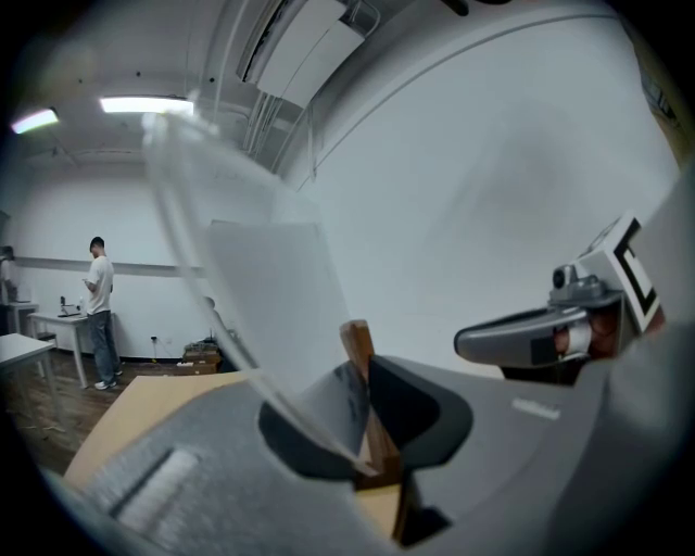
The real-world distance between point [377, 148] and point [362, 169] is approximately 13 centimetres.
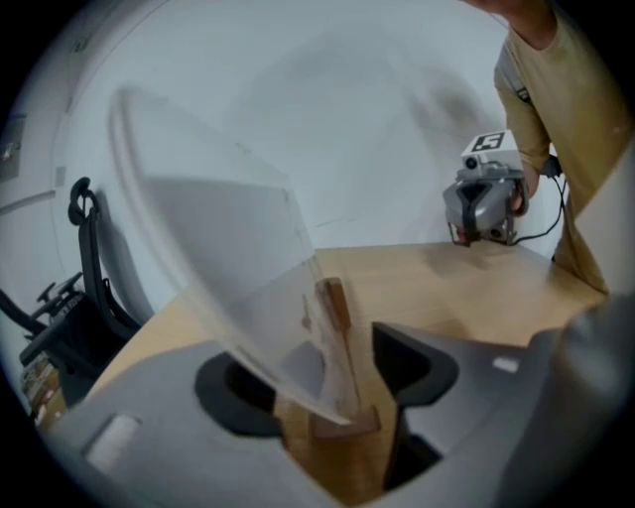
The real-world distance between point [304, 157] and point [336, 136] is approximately 10 centimetres.
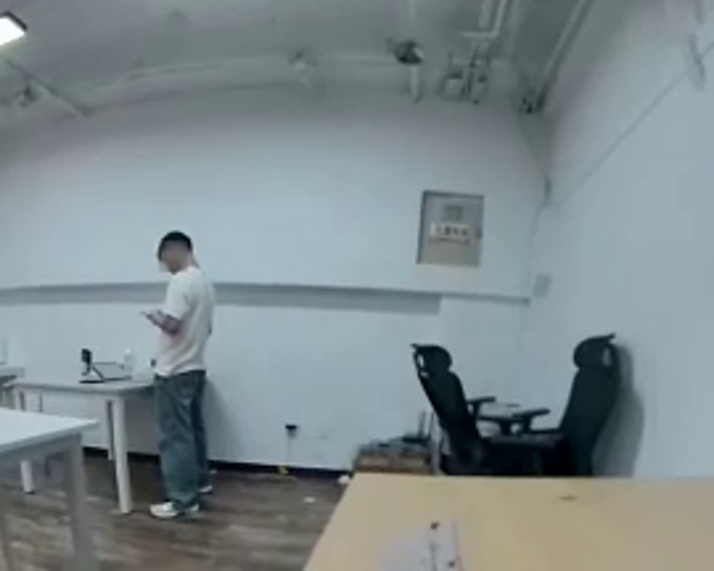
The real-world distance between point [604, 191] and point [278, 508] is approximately 253 centimetres.
